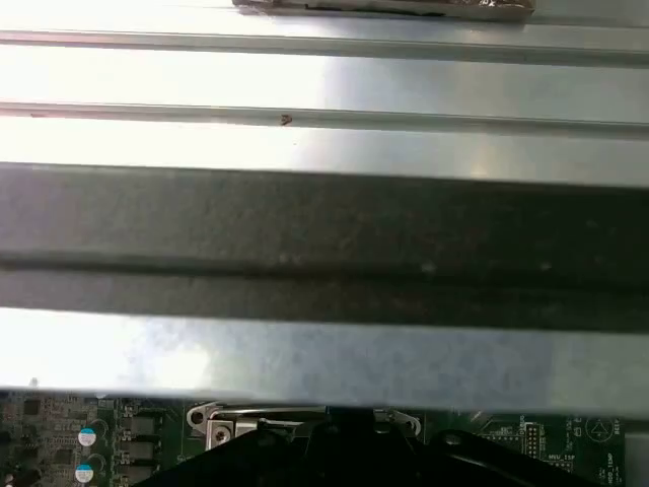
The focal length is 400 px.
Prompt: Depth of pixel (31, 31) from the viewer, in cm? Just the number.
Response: 21.5

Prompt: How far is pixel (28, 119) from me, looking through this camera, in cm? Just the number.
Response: 21.3

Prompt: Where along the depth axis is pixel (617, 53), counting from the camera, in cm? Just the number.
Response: 21.1

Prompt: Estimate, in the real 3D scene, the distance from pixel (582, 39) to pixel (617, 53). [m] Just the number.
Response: 0.019

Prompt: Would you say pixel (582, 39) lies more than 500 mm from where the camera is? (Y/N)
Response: N

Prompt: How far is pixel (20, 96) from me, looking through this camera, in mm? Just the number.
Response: 212

